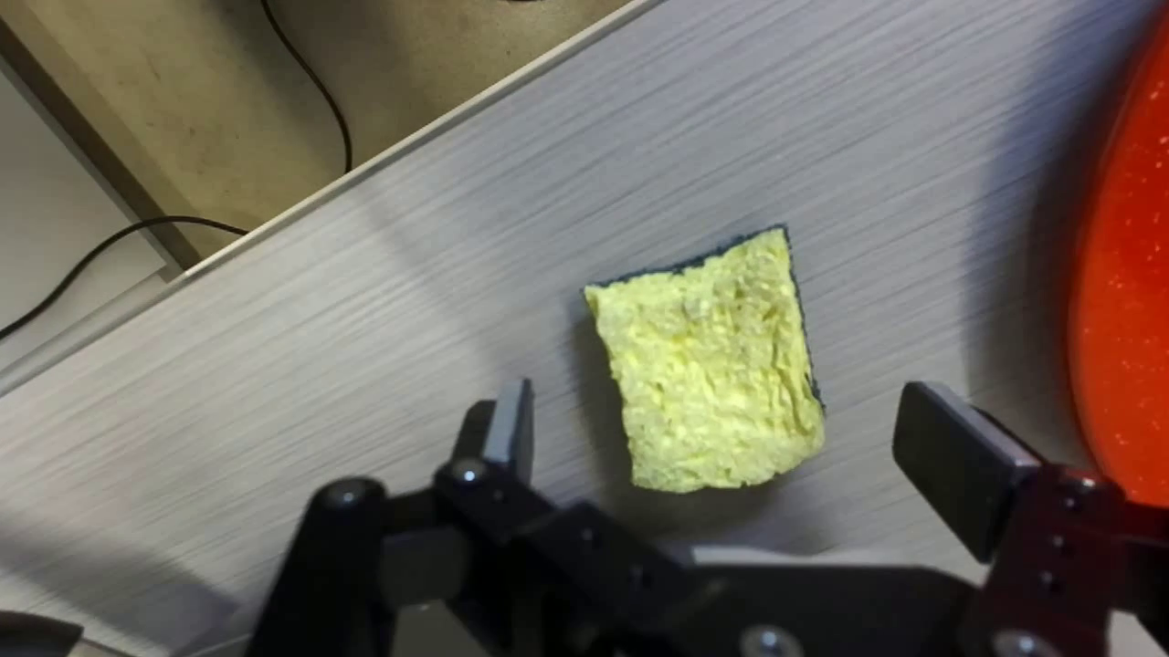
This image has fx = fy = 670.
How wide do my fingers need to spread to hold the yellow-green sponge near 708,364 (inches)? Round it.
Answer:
2 in
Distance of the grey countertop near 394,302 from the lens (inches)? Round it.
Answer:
7 in
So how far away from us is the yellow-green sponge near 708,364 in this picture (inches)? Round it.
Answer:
7 in
